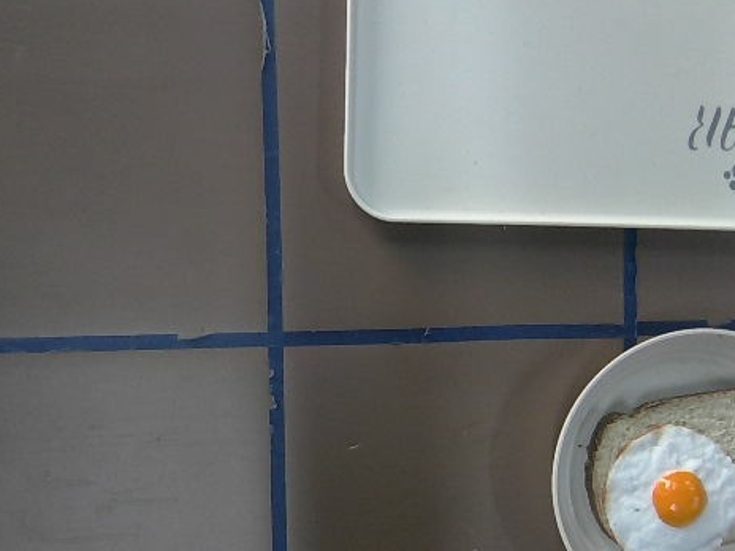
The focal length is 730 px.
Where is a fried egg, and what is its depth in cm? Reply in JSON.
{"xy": [674, 491], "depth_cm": 47.0}
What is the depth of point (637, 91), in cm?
48.7
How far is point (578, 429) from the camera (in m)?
0.488
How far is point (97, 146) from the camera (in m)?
0.472
